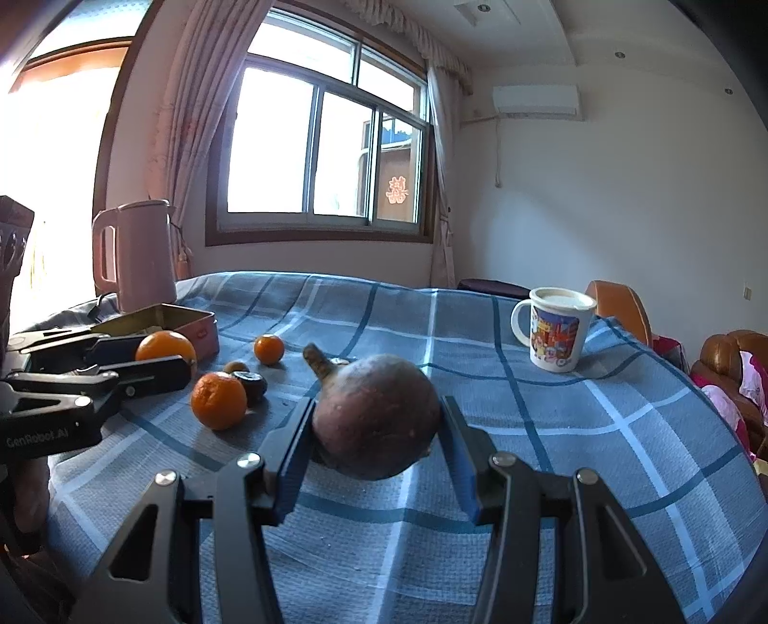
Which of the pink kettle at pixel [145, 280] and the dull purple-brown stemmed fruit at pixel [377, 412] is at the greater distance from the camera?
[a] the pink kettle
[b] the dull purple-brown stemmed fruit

a

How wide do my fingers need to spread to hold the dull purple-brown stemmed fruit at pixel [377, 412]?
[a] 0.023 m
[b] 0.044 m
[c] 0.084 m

b

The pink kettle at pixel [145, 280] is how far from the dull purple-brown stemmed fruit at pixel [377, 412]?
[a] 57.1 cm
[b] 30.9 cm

a

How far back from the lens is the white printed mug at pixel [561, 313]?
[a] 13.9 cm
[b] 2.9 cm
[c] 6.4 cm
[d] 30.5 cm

d

